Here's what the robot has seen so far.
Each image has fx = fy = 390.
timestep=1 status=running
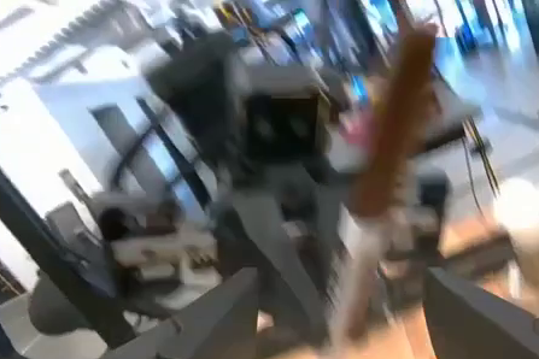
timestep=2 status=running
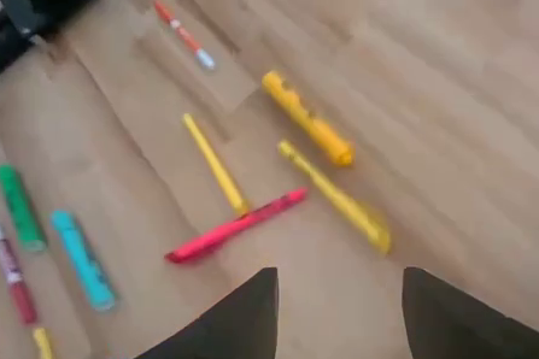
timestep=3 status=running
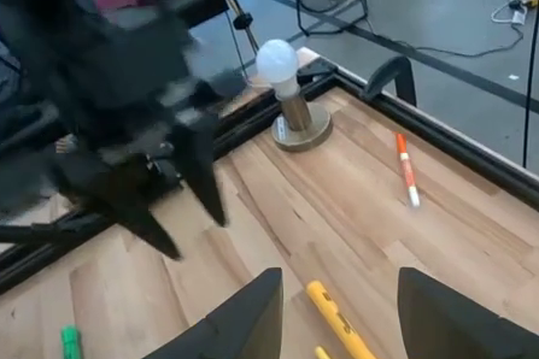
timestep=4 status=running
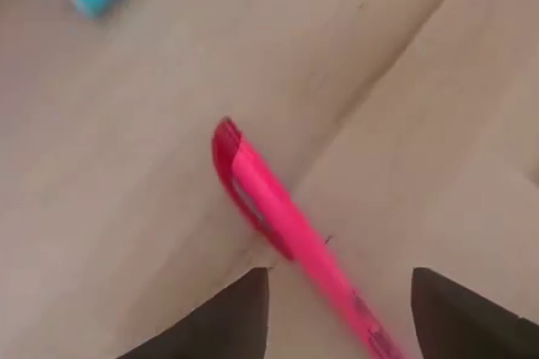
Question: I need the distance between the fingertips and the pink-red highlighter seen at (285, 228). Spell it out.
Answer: thirty-two millimetres

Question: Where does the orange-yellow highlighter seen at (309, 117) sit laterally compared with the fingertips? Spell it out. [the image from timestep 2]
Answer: left nine millimetres

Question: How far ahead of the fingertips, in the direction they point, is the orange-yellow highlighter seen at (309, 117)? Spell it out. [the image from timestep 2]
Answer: two hundred fifty-five millimetres

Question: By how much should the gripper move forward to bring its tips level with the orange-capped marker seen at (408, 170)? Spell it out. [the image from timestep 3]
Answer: four hundred one millimetres

